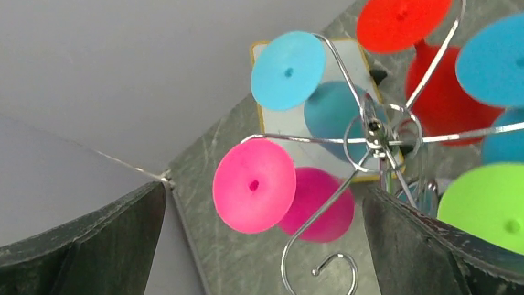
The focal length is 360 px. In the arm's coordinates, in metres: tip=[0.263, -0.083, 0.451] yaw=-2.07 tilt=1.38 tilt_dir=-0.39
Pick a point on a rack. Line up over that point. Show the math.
Rack: at (374, 136)
Where the gripper would land: (426, 291)
Error right in the image ≈ 0.026 m (measured parallel to the ground, though from here the point appears left of the landing spot)
Error up in the image ≈ 0.069 m
Image right, in the arm's axes = (cos(yaw), sin(yaw)) = (cos(-2.07), sin(-2.07)) = (-0.479, -0.878)
Image up, in the arm's axes = (-sin(yaw), cos(yaw)) = (0.878, -0.479)
Move = error right · image right + error up · image up = 0.026 · (-0.479, -0.878) + 0.069 · (0.878, -0.479) = (0.048, -0.056) m
New position = tip + move = (0.263, -0.083) + (0.048, -0.056) = (0.311, -0.139) m
Distance to move = √(0.048² + (-0.056)²) = 0.074 m
Lined up before moving (within 0.02 m)? 0.074 ≥ 0.02, so no
